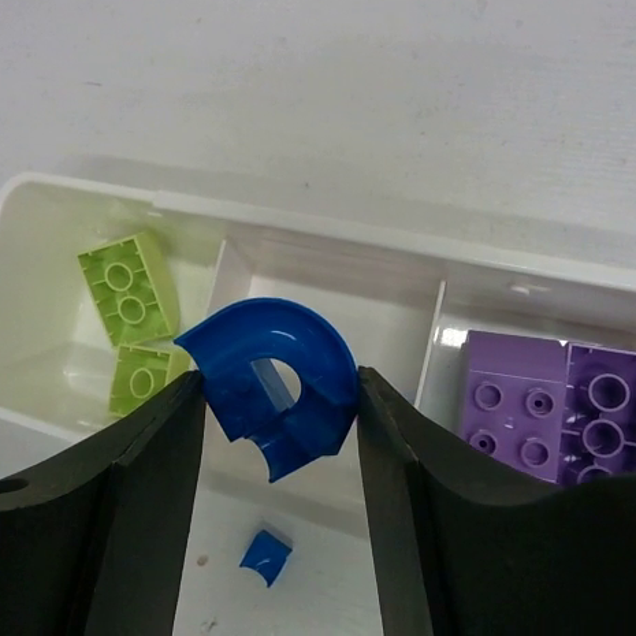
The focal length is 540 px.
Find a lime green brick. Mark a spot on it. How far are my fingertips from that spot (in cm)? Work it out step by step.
Where the fingertips would meet: at (280, 381), depth ≈ 14.9 cm
Lime green brick: at (127, 274), depth ≈ 24.3 cm
Forward = object depth - fingertip depth = 24.3 - 14.9 = 9.4 cm
Right of the fingertips ≈ -7.2 cm
Down from the fingertips ≈ -3.6 cm
Distance = √(forward² + right² + down²) = √(9.4² + (-7.2)² + (-3.6)²) = 12.4 cm
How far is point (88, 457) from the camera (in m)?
0.087
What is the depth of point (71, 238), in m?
0.259
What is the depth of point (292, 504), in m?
0.234
